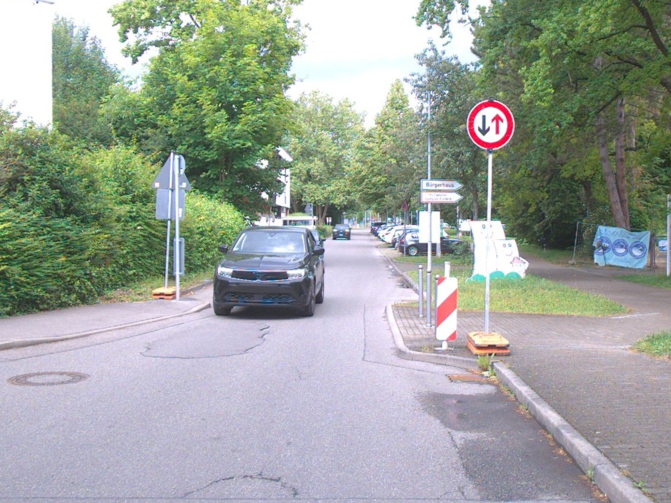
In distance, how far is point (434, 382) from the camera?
845cm

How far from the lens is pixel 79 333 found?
39.3 ft

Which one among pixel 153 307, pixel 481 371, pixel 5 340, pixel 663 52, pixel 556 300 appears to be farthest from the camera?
pixel 663 52

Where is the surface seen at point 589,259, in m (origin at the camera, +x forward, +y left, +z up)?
(39.06, -12.60, -0.37)

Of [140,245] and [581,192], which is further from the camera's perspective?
[581,192]

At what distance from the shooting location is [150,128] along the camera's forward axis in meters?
34.1

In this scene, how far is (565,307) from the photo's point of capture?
56.5 feet

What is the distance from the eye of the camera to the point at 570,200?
46603 millimetres

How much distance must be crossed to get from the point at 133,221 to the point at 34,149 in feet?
13.0

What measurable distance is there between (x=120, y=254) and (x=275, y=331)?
5836 mm

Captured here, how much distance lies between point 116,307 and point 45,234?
198cm

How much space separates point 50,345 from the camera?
10965 millimetres

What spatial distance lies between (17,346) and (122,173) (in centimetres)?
831

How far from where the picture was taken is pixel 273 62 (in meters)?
35.7

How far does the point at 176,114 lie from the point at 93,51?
10.6m

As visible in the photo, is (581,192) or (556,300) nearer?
(556,300)

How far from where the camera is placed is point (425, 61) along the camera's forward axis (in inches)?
1059

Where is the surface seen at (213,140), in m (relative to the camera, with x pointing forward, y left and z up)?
(31.09, 4.67, 4.08)

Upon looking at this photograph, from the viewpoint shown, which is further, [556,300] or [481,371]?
[556,300]

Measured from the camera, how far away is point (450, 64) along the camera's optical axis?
2872 cm

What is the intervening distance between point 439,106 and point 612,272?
1073 cm

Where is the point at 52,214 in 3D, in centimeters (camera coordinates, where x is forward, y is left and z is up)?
(1495, 516, 64)

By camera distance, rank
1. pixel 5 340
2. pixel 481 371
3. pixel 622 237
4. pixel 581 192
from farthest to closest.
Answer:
1. pixel 581 192
2. pixel 622 237
3. pixel 5 340
4. pixel 481 371
